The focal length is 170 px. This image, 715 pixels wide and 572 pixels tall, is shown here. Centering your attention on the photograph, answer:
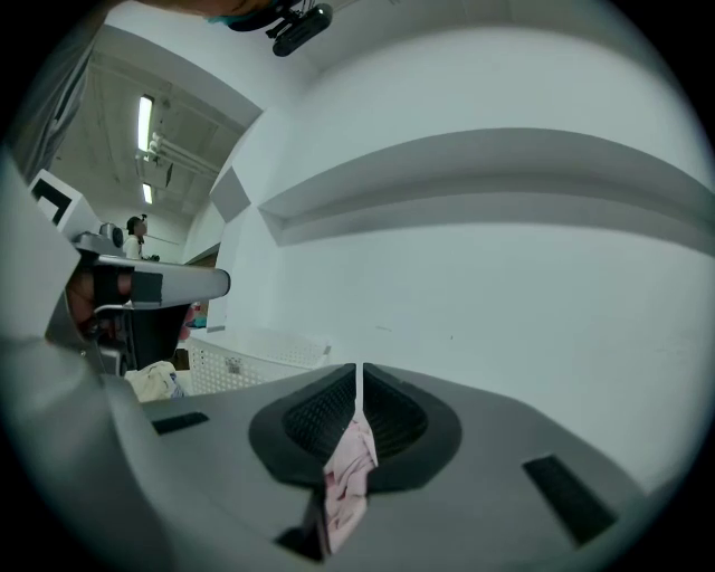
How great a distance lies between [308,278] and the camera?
620 mm

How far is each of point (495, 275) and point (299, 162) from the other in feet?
2.38

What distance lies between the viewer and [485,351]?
0.30m

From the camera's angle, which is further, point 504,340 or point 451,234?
point 451,234

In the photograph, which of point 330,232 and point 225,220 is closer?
point 330,232

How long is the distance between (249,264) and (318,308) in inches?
15.29

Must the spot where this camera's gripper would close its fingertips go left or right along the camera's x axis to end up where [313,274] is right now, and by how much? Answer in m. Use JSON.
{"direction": "left", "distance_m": 0.153}

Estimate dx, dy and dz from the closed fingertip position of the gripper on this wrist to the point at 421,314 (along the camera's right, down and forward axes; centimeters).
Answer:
(16.6, 2.2, 28.5)

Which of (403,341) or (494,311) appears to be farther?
(403,341)

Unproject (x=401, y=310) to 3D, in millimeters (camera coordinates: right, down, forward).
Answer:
(116, 67, 420)

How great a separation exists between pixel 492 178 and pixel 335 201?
523 mm

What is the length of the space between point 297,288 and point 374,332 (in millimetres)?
362

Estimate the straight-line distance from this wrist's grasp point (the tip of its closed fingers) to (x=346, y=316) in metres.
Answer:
0.40

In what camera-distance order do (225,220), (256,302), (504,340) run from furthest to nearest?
(225,220) > (256,302) > (504,340)

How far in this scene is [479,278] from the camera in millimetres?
334

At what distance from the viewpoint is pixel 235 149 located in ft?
2.29

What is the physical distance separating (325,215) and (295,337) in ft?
1.55

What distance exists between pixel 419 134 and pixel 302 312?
64.8 cm

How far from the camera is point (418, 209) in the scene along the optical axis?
441mm

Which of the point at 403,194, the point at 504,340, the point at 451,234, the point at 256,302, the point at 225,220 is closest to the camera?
the point at 504,340

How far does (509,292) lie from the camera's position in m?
0.29

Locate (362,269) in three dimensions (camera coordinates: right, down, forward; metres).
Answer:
(0.018, -0.042, 0.503)

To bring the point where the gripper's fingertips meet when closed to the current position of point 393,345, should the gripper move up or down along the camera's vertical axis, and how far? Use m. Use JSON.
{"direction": "down", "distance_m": 0.106}

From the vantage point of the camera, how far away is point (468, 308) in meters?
0.34

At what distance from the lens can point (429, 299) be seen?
387 millimetres

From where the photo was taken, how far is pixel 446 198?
0.40m

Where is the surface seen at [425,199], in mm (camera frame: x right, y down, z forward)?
(197, -242, 434)
